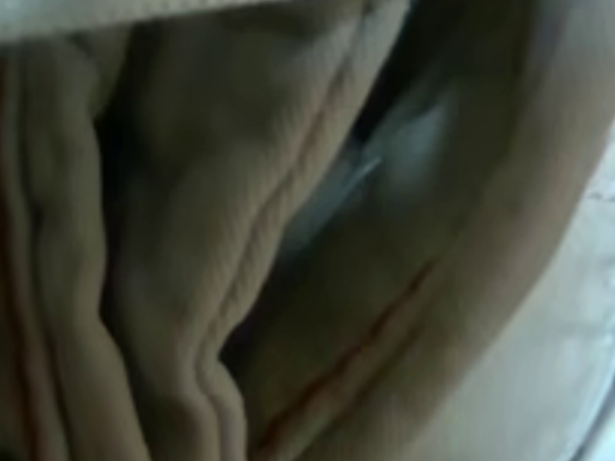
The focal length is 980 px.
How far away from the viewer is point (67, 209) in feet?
0.315

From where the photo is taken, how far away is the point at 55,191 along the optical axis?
96 millimetres

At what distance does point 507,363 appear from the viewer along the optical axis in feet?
0.732

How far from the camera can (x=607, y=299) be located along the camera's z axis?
0.232 metres

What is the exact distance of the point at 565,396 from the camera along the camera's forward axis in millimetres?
230

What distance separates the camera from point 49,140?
0.321ft

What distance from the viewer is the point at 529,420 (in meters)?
0.228
